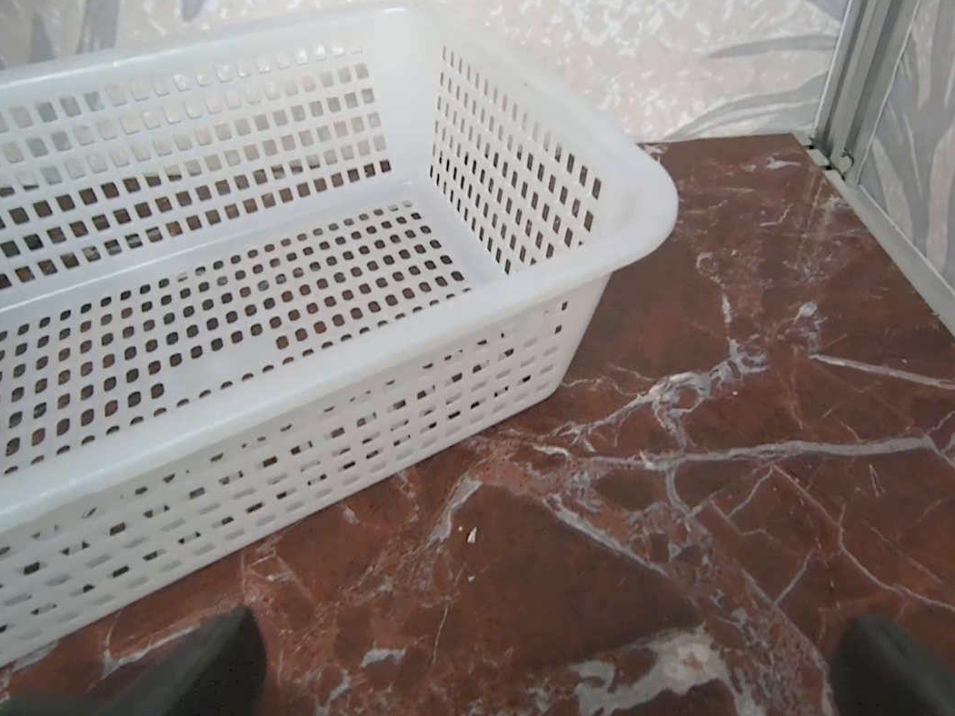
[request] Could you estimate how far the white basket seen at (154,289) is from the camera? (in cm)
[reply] 33.6
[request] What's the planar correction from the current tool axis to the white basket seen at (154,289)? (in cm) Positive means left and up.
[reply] [+21.5, -6.2]
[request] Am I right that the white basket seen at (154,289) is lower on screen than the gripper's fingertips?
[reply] no
